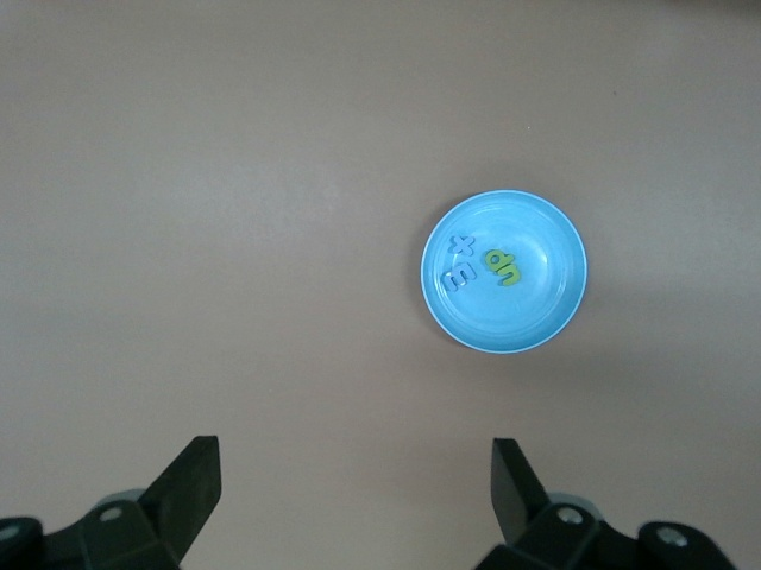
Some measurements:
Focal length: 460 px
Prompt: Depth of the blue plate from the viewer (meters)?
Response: 0.576 m

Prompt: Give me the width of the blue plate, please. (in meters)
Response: 0.200 m

